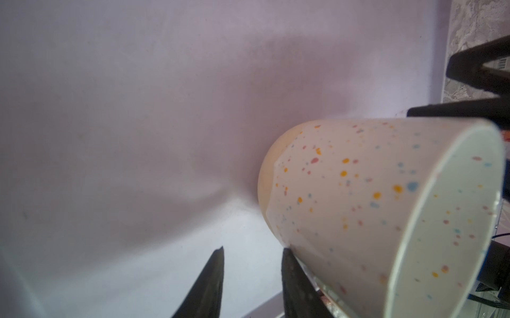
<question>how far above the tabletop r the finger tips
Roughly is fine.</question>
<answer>4 cm</answer>
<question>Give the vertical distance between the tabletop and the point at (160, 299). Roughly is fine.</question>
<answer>0 cm</answer>
